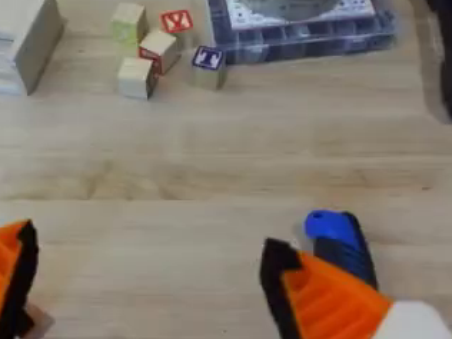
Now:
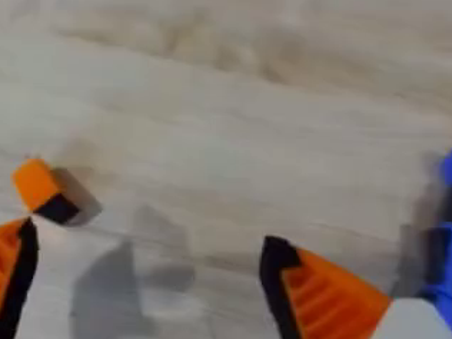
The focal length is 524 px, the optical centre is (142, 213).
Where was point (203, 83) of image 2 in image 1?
[119, 211]
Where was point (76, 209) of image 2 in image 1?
[34, 322]
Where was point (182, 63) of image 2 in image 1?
[100, 200]
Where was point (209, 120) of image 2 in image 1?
[128, 236]
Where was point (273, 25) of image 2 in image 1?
[162, 162]
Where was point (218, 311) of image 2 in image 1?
out of view
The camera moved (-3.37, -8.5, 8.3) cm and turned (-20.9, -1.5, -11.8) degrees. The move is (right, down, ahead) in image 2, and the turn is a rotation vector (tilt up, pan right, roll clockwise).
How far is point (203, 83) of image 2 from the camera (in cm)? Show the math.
Match in image 1: (119, 211)
Lens distortion: small
Without the rotation = (119, 211) rotated by (20.9, 1.5, 11.8) degrees = (153, 8)
Disparity in y = 8 - 83 = -75 px
Pixels from centre = 8 - 213 = -205 px
Depth = (focal length · move down - pixels from centre · move ahead) / disparity = (524 · (-8.5) - (-205) · 8.3) / (-75) = (-4454 - (-1701.5)) / (-75) = -2752.5 / (-75) = 36.7 cm
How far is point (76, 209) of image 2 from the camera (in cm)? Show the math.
Match in image 1: (34, 322)
Lens distortion: small
Without the rotation = (34, 322) rotated by (20.9, 1.5, 11.8) degrees = (48, 107)
Disparity in y = 107 - 209 = -102 px
Pixels from centre = 107 - 213 = -106 px
Depth = (focal length · move down - pixels from centre · move ahead) / disparity = (524 · (-8.5) - (-106) · 8.3) / (-102) = (-4454 - (-879.8)) / (-102) = -3574.2 / (-102) = 35.0 cm
